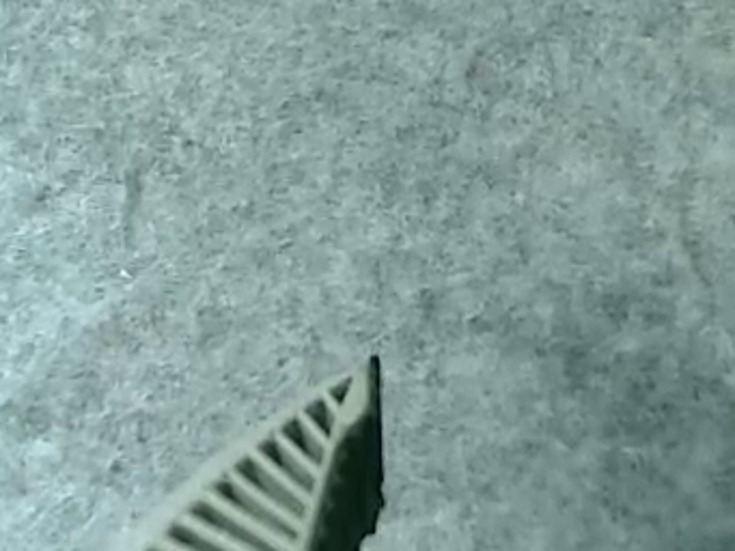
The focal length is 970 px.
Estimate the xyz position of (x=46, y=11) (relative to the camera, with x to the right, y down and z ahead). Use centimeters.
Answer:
(-7.0, -5.8, 22.6)

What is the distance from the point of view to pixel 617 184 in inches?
7.19

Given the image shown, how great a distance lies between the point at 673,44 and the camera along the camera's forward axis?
182 millimetres

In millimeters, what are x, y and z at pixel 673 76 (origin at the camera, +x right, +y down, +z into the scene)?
(59, -38, 182)

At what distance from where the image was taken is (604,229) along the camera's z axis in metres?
0.182

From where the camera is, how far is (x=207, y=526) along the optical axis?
10.4cm

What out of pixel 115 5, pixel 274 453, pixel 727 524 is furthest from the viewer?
pixel 115 5

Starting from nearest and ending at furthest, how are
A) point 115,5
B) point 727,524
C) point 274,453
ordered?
point 274,453 → point 727,524 → point 115,5

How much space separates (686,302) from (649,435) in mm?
26

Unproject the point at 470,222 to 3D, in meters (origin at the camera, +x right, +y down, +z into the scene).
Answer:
(0.020, -0.010, 0.189)

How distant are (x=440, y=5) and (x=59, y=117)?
0.085 meters

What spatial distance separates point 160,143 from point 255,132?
2.1 cm

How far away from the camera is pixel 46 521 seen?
19.9 centimetres

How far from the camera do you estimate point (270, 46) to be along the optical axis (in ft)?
0.687

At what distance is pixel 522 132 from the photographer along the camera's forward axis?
7.47 inches

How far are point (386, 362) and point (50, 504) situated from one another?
71 millimetres

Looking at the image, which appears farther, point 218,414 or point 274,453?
point 218,414

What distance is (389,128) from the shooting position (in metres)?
0.198

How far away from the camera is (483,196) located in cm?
19.0

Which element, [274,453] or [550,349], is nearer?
[274,453]

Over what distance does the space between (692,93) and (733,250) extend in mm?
31

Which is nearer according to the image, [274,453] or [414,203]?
[274,453]

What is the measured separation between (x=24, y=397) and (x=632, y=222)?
0.126m
